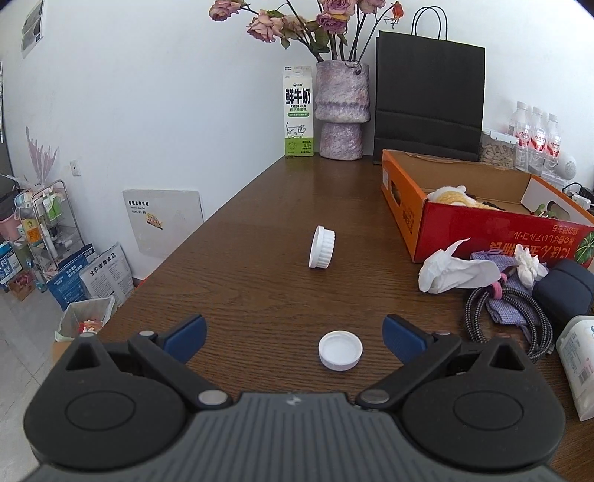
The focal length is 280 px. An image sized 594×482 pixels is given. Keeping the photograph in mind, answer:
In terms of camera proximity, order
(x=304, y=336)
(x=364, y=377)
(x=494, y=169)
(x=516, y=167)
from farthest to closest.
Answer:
(x=516, y=167) > (x=494, y=169) > (x=304, y=336) > (x=364, y=377)

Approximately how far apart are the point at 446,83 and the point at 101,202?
144.3 cm

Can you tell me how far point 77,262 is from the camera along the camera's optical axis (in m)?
1.111

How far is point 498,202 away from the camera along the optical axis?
422mm

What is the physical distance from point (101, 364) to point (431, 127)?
667mm

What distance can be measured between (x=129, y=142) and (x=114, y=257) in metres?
0.608

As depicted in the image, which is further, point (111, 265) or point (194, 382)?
point (111, 265)

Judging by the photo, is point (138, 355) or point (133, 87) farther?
point (133, 87)

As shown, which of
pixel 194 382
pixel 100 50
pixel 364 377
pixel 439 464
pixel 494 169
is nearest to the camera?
pixel 439 464

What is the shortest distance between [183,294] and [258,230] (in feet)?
0.444

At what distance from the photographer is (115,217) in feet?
3.688

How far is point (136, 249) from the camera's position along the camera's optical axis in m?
1.192

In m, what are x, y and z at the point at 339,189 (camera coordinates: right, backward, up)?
(0.076, -0.464, 0.101)

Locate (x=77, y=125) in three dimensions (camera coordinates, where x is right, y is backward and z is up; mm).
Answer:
(-1031, -907, 582)

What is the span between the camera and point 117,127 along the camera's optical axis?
86.5cm

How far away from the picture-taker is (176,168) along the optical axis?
2.941 ft

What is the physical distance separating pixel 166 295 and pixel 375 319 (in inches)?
7.49

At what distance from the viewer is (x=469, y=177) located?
0.418 metres

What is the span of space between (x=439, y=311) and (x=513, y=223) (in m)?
0.133

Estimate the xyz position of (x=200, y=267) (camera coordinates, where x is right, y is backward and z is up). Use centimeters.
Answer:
(-9.9, -27.9, -2.0)

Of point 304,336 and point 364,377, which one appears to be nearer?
point 364,377

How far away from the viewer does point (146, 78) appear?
28.93 inches

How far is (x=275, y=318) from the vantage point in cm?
21.8
